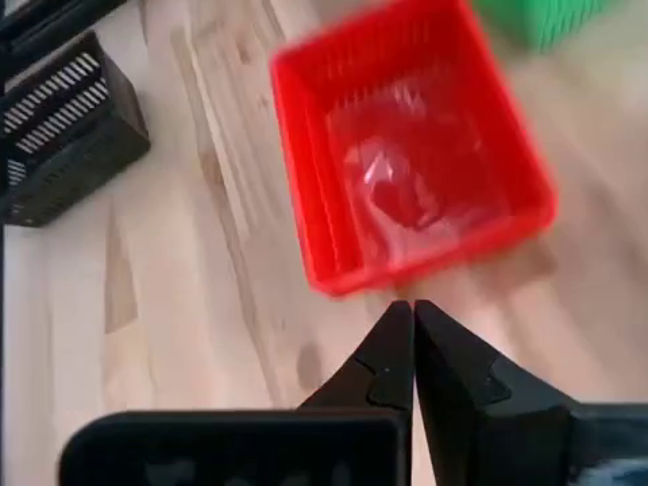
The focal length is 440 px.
Q1. For this image, determine the depth of the point at (465,308). A rough figure will do.
A1. 24 centimetres

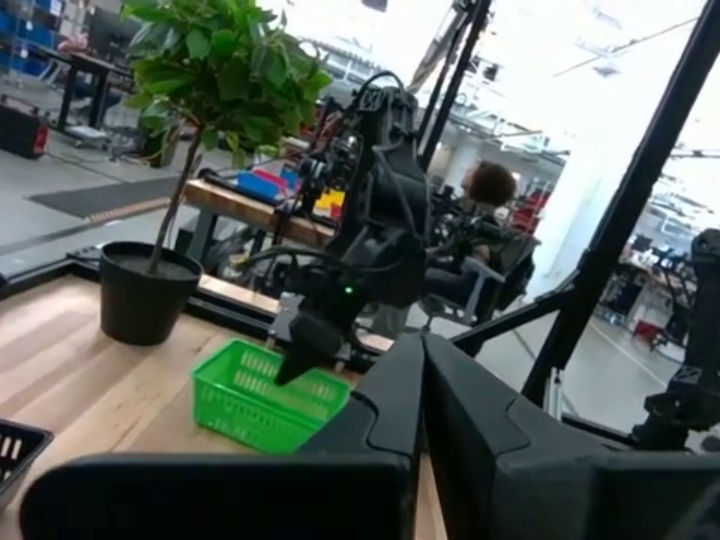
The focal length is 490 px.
Q2. For this image, determine the depth of the point at (614,83). A rough figure will do.
A2. 436 centimetres

